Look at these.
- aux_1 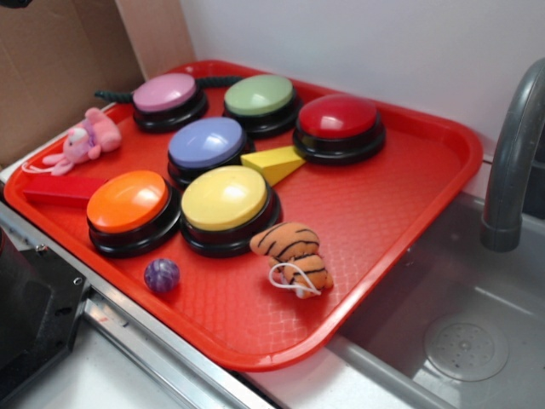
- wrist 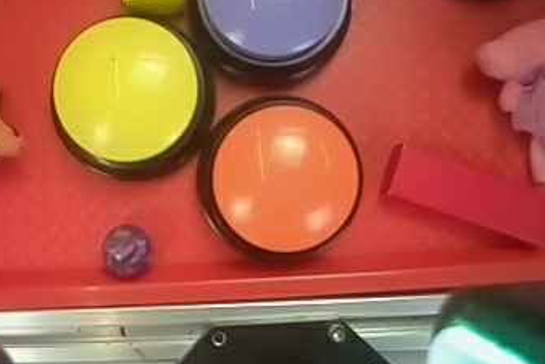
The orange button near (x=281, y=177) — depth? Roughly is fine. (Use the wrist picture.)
around 254 mm
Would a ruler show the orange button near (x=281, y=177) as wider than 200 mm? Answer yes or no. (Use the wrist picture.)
no
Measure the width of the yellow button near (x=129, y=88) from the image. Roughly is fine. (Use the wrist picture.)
around 78 mm
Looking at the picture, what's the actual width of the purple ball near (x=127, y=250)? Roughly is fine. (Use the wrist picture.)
around 24 mm
